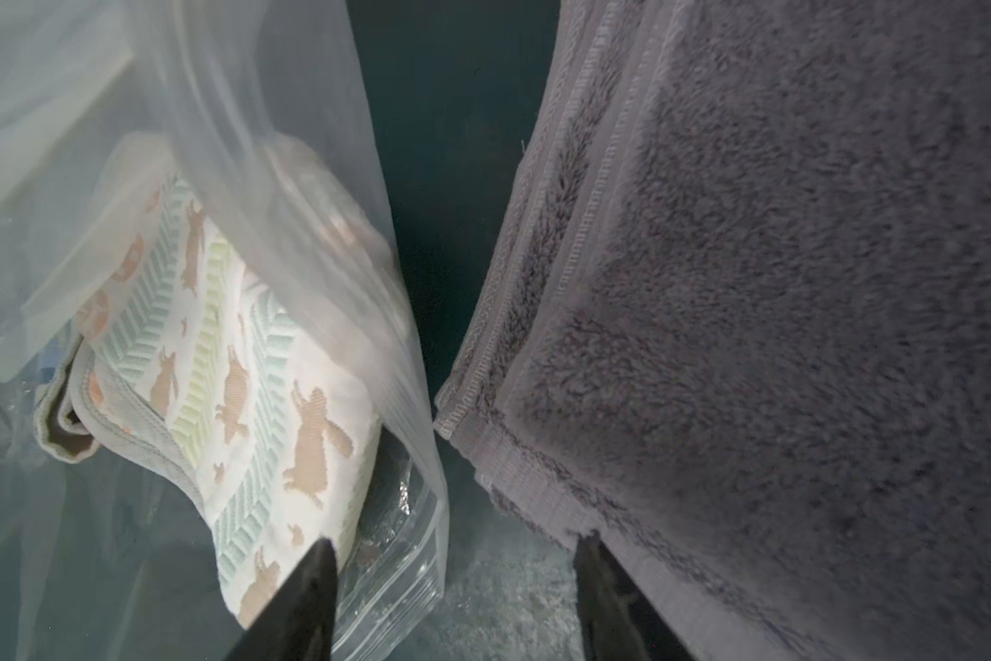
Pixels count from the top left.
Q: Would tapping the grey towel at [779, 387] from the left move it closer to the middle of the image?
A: no
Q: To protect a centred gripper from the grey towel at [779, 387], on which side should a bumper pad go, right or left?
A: right
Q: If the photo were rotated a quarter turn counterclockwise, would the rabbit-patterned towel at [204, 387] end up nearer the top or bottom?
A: bottom
